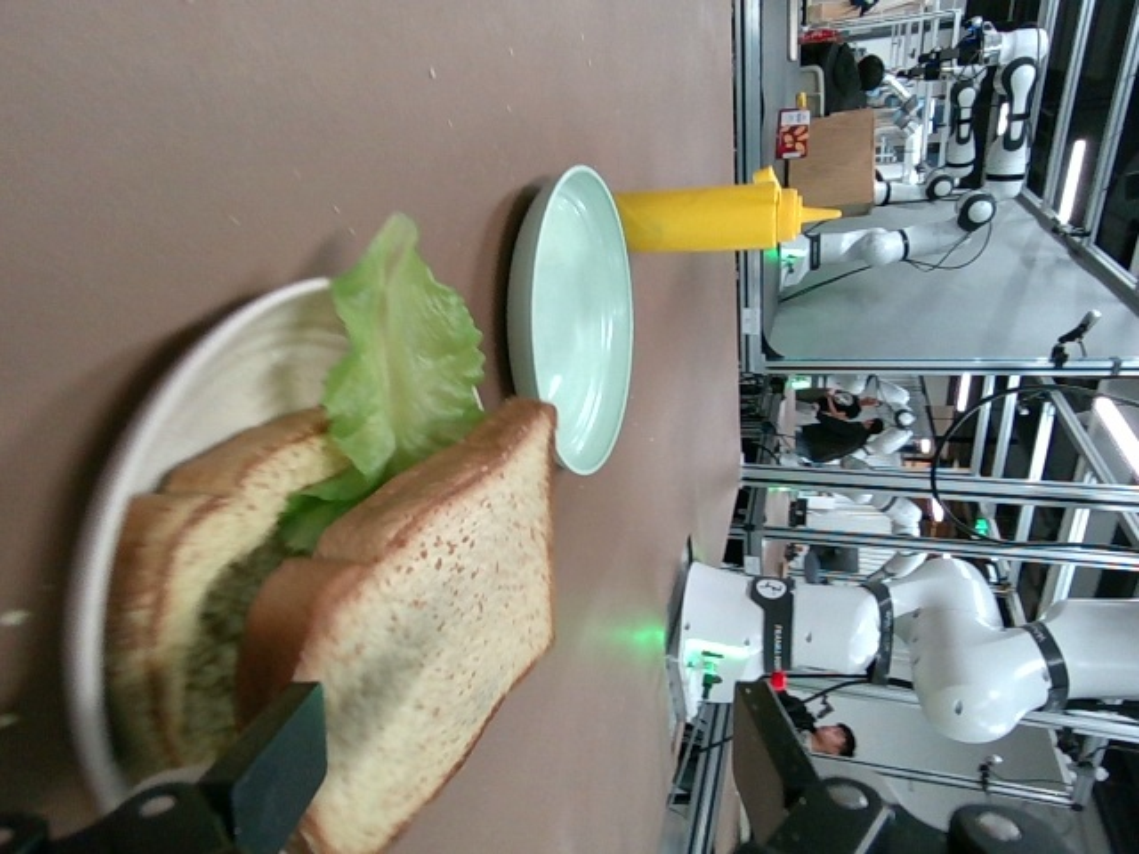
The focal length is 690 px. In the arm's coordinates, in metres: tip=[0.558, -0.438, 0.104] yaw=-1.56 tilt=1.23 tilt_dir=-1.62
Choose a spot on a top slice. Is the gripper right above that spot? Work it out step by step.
Top slice: at (433, 634)
Spot straight below the gripper: (369, 666)
Offset right in the image ≈ 0.029 m
Offset up in the image ≈ -0.003 m
Image right, in the arm's axes = (cos(yaw), sin(yaw)) = (cos(-1.56), sin(-1.56)) = (0.011, -1.000)
Image up, in the arm's axes = (-sin(yaw), cos(yaw)) = (1.000, 0.011)
Move = offset right × image right + offset up × image up = 0.029 × (0.011, -1.000) + (-0.003) × (1.000, 0.011) = (-0.003, -0.029) m
Target = tip + move = (0.558, -0.438) + (-0.003, -0.029) = (0.555, -0.467) m
Length of the move = √((-0.003)² + (-0.029)²) = 0.029 m
Lined up (within 0.02 m)? 0.029 ≥ 0.02, so no
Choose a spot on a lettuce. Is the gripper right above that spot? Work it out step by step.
Lettuce: at (395, 369)
Spot straight below the gripper: (369, 666)
Offset right in the image ≈ 0.061 m
Offset up in the image ≈ 0.073 m
Image right, in the arm's axes = (cos(yaw), sin(yaw)) = (cos(-1.56), sin(-1.56)) = (0.011, -1.000)
Image up, in the arm's axes = (-sin(yaw), cos(yaw)) = (1.000, 0.011)
Move = offset right × image right + offset up × image up = 0.061 × (0.011, -1.000) + 0.073 × (1.000, 0.011) = (0.074, -0.060) m
Target = tip + move = (0.558, -0.438) + (0.074, -0.060) = (0.632, -0.498) m
Length of the move = √(0.074² + (-0.060)²) = 0.095 m
Lined up (within 0.02 m)? 0.095 ≥ 0.02, so no
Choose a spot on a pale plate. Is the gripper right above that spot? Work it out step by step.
Pale plate: at (212, 388)
Spot straight below the gripper: (369, 666)
Offset right in the image ≈ 0.011 m, ignoring height (the point only appears left of the landing spot because of the viewpoint)
Offset up in the image ≈ 0.071 m
Image right, in the arm's axes = (cos(yaw), sin(yaw)) = (cos(-1.56), sin(-1.56)) = (0.011, -1.000)
Image up, in the arm's axes = (-sin(yaw), cos(yaw)) = (1.000, 0.011)
Move = offset right × image right + offset up × image up = 0.011 × (0.011, -1.000) + 0.071 × (1.000, 0.011) = (0.071, -0.010) m
Target = tip + move = (0.558, -0.438) + (0.071, -0.010) = (0.629, -0.448) m
Length of the move = √(0.071² + (-0.010)²) = 0.072 m
Lined up (within 0.02 m)? 0.072 ≥ 0.02, so no
